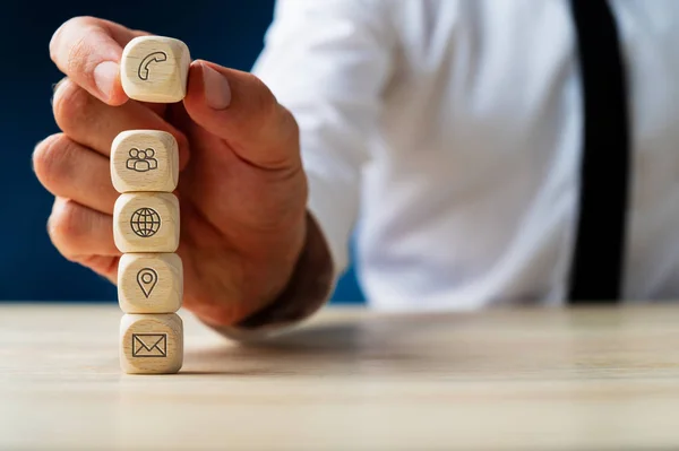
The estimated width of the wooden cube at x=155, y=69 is 0.8 in.
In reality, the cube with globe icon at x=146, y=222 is 0.8 in wide.
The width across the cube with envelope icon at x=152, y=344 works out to 0.8 in.
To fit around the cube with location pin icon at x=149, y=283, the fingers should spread 0.8 in.
